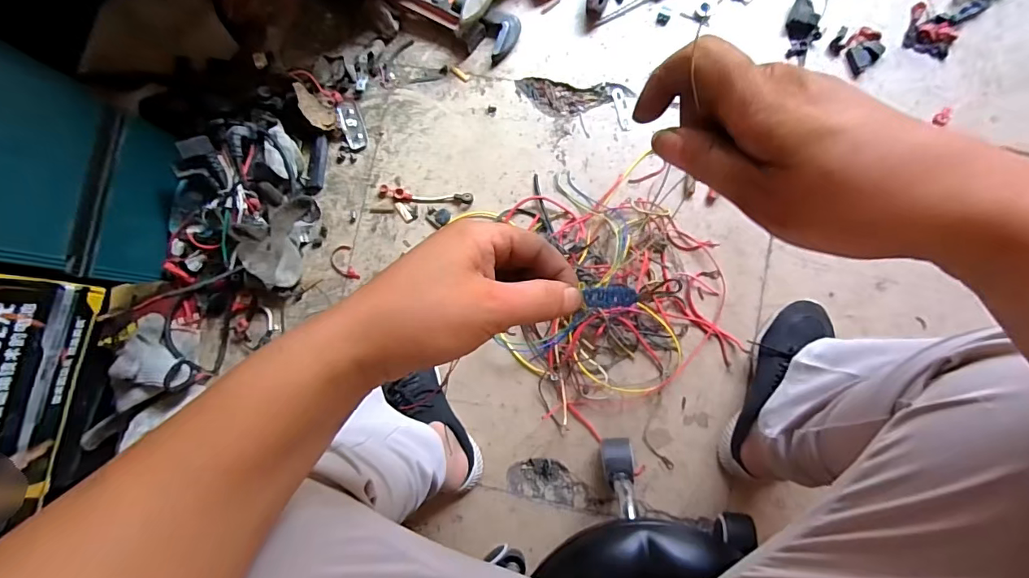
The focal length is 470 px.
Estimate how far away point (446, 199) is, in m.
0.70
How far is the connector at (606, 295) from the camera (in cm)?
25.9
